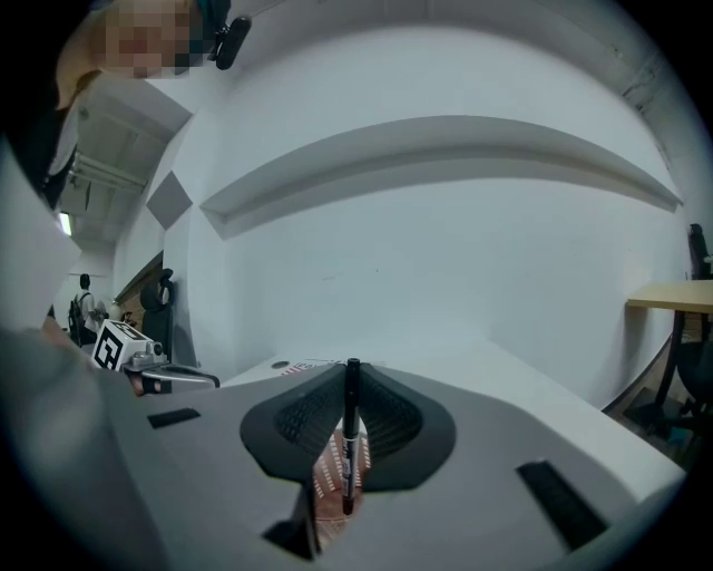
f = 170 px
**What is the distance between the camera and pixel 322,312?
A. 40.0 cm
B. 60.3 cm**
B.

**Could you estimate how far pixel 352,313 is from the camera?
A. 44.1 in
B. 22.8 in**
B.

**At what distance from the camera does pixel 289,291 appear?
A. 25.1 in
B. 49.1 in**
A.

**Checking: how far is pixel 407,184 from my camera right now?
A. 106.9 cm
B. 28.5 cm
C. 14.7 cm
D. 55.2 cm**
D.

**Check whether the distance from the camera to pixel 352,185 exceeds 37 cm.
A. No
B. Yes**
B.

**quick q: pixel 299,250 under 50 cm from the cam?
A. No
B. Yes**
A.

